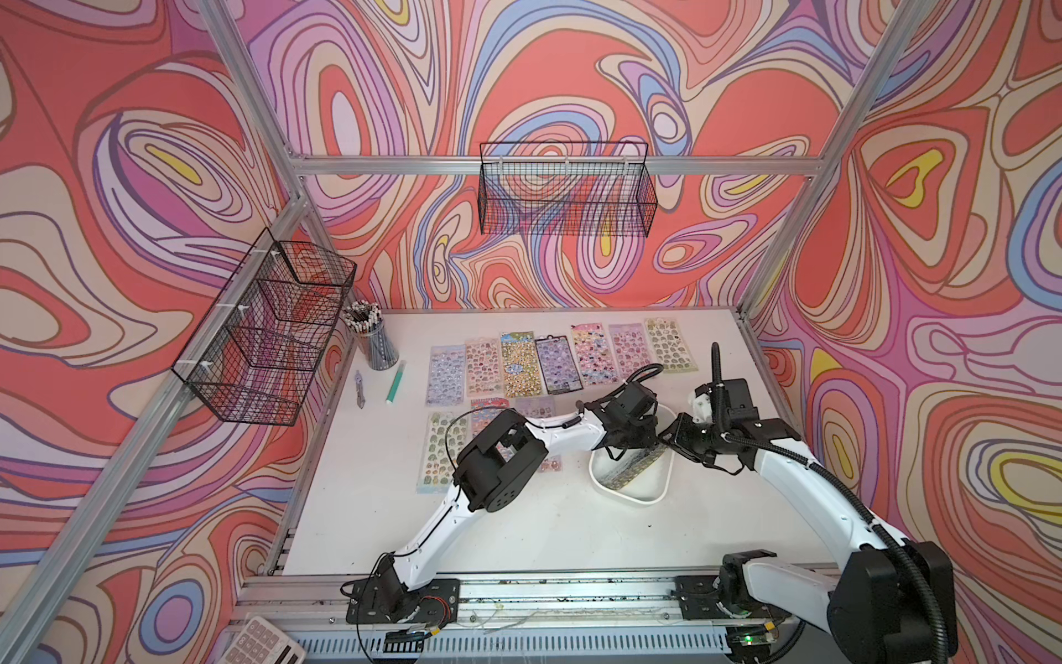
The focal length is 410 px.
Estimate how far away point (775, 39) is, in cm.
75.7
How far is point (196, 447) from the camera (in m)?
0.676
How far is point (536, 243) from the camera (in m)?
1.097
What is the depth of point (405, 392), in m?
1.050
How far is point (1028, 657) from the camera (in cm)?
55.7
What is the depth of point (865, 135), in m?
0.825
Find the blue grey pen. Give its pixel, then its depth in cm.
(358, 379), 105.4 cm
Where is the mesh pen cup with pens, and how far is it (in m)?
(365, 321), 0.956 m
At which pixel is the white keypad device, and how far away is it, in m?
(256, 642), 0.693 m
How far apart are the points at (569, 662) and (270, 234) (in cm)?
97.4
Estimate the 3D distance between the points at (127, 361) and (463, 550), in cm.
67.4
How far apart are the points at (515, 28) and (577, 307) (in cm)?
71.6
